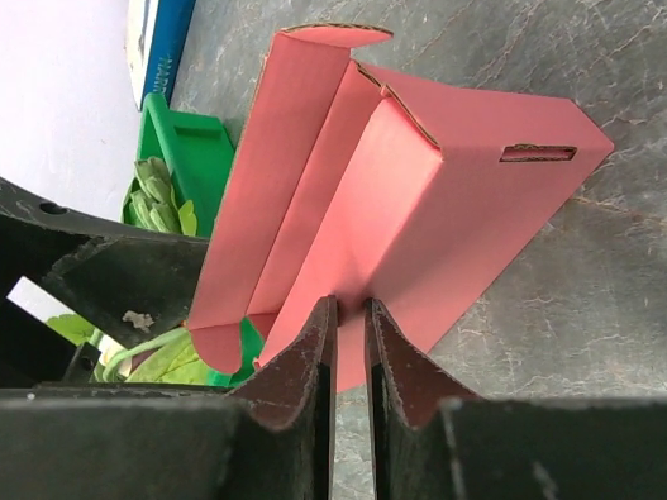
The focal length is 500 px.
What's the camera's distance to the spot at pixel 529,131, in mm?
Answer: roughly 127 millimetres
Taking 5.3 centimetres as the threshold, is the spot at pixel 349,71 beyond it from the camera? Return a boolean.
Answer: true
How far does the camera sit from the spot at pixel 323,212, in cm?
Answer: roughly 16.6 centimetres
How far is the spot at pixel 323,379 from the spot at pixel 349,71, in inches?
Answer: roughly 3.1 inches
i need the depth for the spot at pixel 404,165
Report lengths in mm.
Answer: roughly 115 millimetres
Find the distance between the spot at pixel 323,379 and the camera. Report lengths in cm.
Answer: roughly 9.4 centimetres
